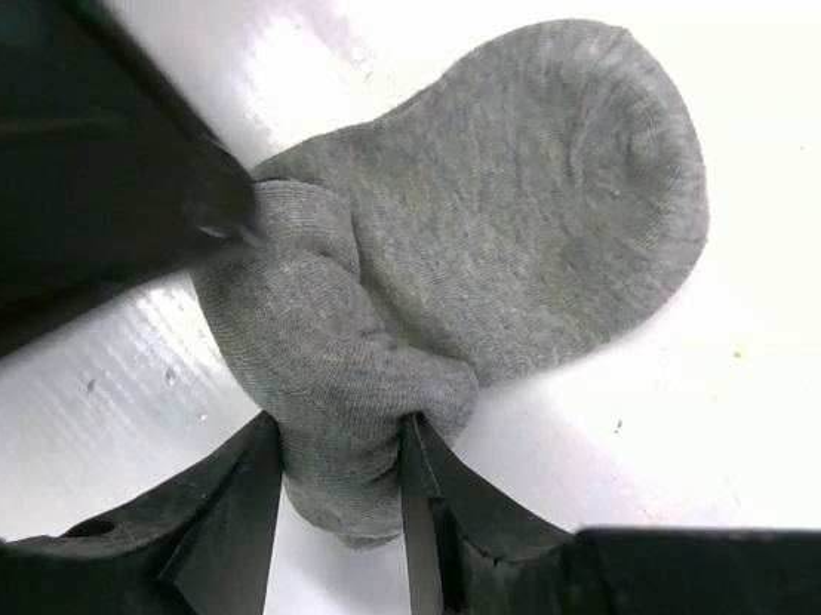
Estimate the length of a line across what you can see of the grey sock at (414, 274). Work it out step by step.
Real span ~ 12.2 cm
Edges: (263, 406), (659, 64)
Apparent span = sqrt((659 - 263)**2 + (406 - 64)**2) = 523 px
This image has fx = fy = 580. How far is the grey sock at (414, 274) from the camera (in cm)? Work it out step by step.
Distance from the camera = focal length * real span / apparent span = 580 * 12.2 / 523 = 13.5 cm
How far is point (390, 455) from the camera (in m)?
0.137
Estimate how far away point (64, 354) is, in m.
0.165
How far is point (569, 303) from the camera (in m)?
0.147
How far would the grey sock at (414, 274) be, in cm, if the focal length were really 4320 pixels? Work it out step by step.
Distance from the camera = focal length * real span / apparent span = 4320 * 12.2 / 523 = 100.8 cm
